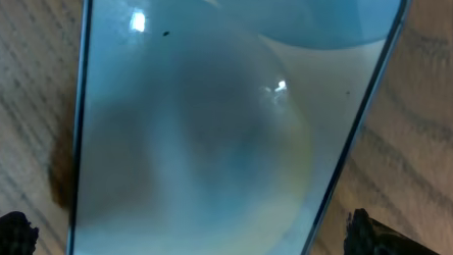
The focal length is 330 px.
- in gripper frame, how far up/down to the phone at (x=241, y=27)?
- Up by 5.6 cm.
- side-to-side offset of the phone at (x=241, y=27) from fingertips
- Right by 1.3 cm.
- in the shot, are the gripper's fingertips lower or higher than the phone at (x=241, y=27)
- Lower.
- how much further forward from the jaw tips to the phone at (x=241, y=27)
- 1.2 cm.
